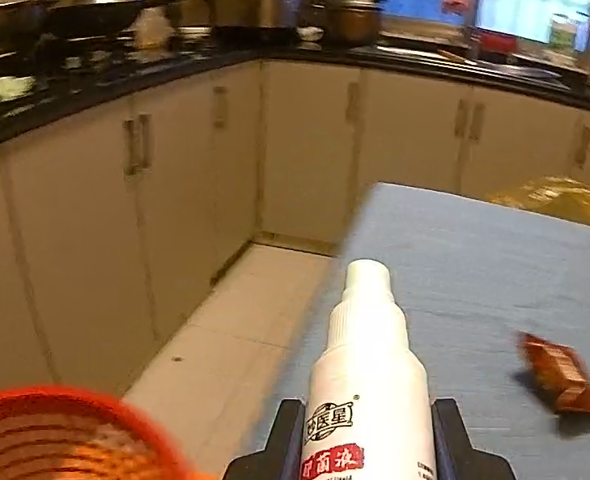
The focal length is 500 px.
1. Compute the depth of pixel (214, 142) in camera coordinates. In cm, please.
around 146.8 cm
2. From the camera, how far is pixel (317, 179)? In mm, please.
around 1801 mm
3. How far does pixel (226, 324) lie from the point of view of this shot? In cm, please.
around 154.1 cm
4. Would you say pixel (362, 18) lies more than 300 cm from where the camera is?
nope
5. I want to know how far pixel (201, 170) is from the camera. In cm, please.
around 142.0 cm
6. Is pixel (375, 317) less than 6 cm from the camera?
nope
